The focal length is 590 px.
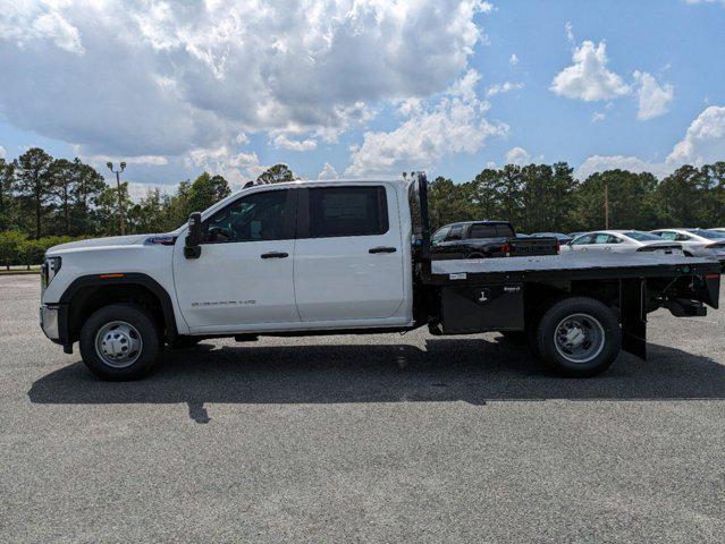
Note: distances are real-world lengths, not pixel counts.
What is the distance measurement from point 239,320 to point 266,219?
1.10 m

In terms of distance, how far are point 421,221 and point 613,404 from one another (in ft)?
8.29

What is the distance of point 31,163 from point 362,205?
287ft

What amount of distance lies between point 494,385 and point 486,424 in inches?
47.4

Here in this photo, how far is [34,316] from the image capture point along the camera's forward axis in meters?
11.3

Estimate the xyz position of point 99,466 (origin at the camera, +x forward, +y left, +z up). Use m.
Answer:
(3.97, 1.78, -1.32)

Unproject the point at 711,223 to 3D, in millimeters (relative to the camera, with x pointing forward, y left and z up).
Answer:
(73375, -43732, 6034)

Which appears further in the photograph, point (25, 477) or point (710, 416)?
point (710, 416)

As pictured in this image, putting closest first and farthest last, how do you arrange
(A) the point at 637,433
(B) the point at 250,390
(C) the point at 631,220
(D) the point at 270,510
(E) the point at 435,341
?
(D) the point at 270,510 → (A) the point at 637,433 → (B) the point at 250,390 → (E) the point at 435,341 → (C) the point at 631,220

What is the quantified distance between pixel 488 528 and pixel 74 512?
2301 millimetres

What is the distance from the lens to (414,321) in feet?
20.9

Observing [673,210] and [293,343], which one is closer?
[293,343]

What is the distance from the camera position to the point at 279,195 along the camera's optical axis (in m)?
6.22

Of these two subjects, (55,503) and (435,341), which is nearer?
(55,503)

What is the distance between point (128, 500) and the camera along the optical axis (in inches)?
136

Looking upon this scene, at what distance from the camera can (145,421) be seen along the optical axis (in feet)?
16.2

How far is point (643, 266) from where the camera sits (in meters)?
6.06

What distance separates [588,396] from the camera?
5430 mm

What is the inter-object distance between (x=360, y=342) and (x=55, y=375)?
3751mm

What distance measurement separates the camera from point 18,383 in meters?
6.22

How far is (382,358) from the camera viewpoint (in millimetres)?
7141

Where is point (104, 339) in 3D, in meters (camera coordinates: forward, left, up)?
(6.14, 2.70, -0.71)

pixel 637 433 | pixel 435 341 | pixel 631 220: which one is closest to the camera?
pixel 637 433
